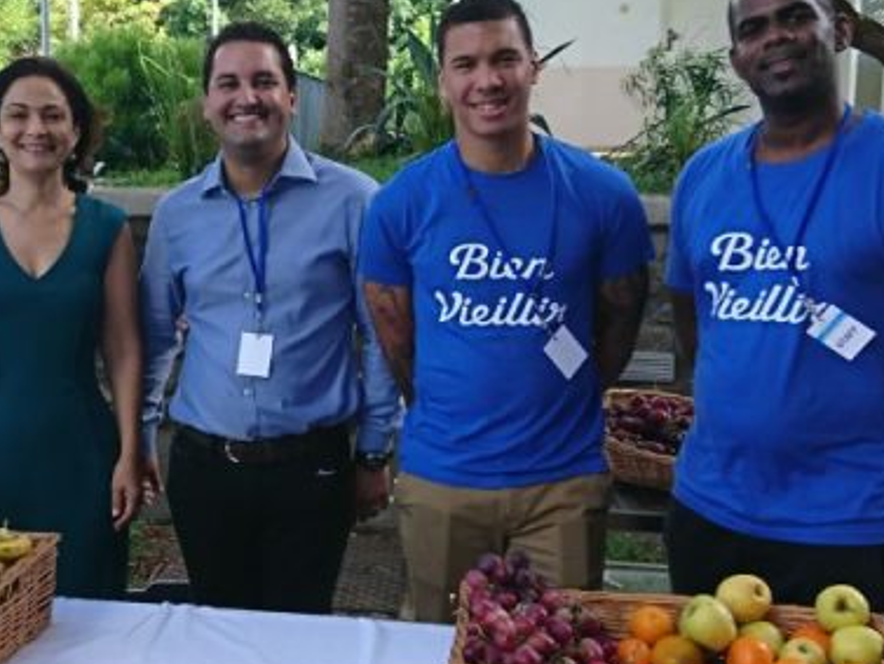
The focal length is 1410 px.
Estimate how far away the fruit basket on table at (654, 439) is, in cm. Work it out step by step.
Opposite edges: (648, 387), (648, 490)
Actual size ≈ 28.7 cm
Apparent size = 490 - 387 = 103 px
Distance = focal length · actual size / apparent size = 1410 · 28.7 / 103 = 392.9 cm
